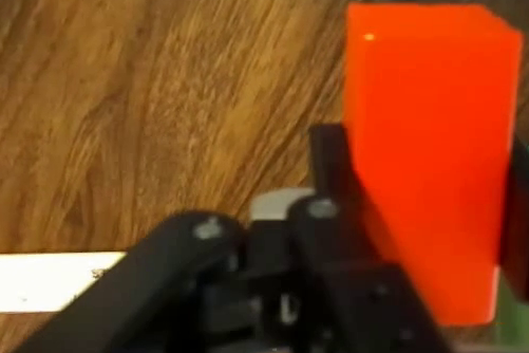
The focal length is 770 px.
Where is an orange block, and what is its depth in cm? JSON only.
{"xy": [435, 55], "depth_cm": 14.5}
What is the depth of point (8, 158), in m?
0.35
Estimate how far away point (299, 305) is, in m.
0.12
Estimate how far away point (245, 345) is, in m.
0.12
